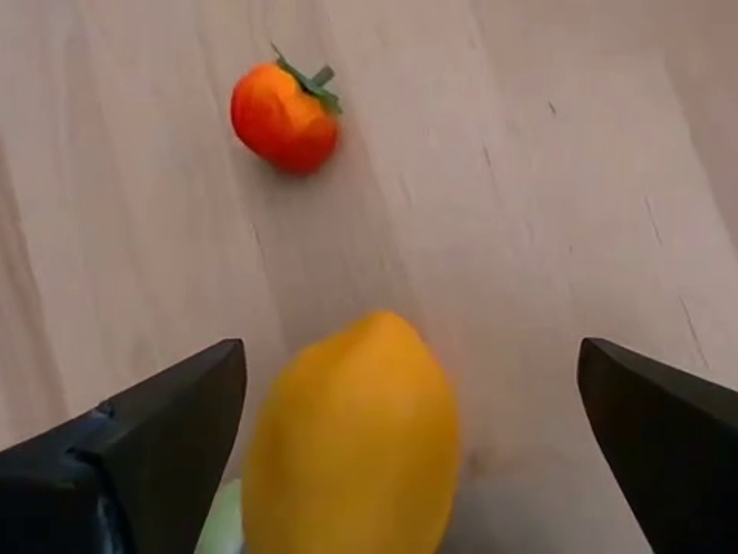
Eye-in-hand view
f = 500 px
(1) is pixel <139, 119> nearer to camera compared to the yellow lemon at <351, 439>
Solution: no
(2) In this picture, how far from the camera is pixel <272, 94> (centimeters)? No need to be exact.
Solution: about 15 centimeters
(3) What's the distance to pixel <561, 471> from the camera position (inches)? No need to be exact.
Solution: about 6 inches
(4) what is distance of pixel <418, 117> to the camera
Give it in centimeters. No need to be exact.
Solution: about 17 centimeters
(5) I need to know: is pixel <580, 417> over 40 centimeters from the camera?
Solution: no
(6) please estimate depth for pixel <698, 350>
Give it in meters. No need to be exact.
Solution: about 0.15 meters
